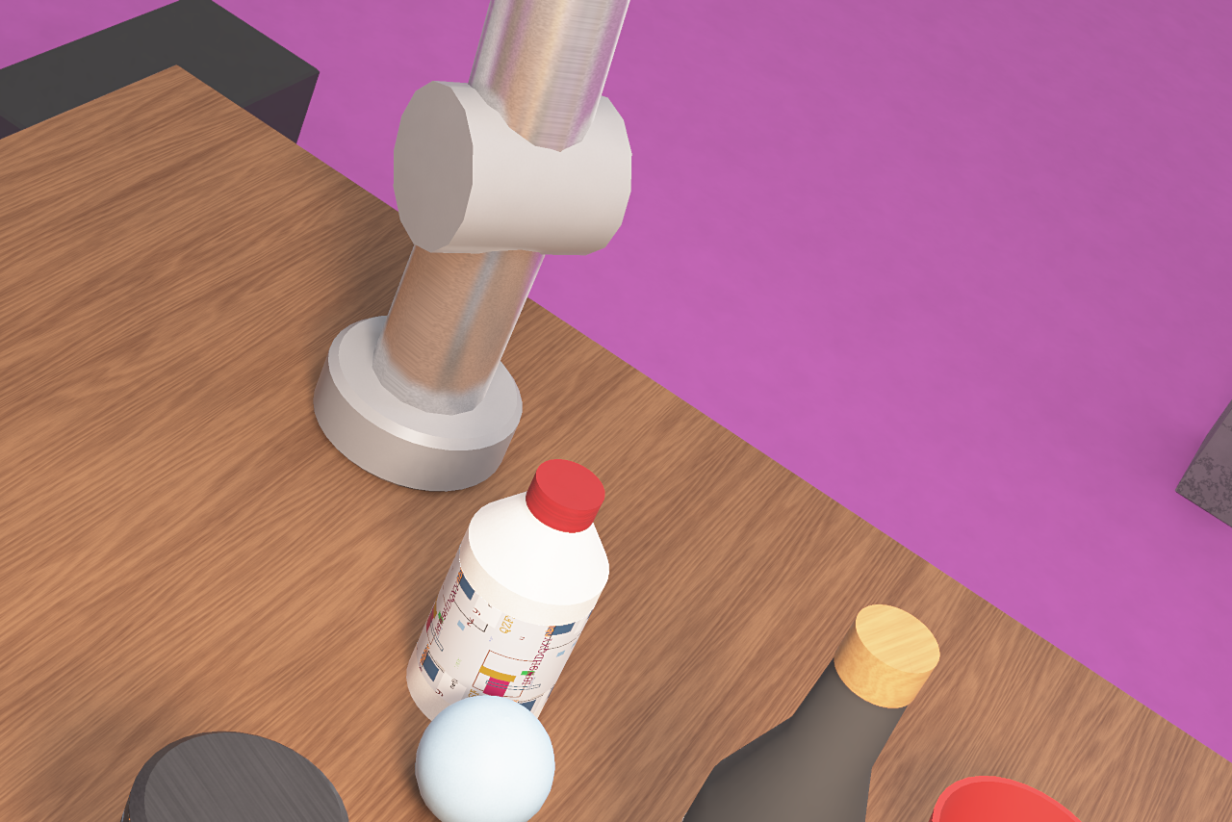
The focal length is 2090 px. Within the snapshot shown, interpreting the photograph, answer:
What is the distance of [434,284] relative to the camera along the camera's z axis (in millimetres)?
963

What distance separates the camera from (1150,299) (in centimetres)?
350.3

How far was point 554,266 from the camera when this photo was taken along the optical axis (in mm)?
2920

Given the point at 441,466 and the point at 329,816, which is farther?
the point at 441,466

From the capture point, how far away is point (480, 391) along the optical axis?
1.01m

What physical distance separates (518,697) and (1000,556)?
6.472 ft

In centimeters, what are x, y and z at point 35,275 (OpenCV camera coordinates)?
(-28.6, -6.7, 102.8)

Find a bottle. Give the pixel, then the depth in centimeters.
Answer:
(515, 595), 84.7 centimeters

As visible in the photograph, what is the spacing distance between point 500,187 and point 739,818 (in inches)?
12.67

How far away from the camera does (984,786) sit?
0.88m

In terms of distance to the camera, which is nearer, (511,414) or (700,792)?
(700,792)

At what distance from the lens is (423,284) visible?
967 mm

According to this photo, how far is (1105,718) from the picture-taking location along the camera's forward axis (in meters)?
1.07

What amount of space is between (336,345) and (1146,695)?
187.6 centimetres

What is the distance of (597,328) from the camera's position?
2840mm

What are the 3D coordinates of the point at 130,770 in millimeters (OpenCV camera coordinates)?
(-191, 141, 820)

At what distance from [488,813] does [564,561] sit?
105 mm

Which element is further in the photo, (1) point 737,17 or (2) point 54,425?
(1) point 737,17
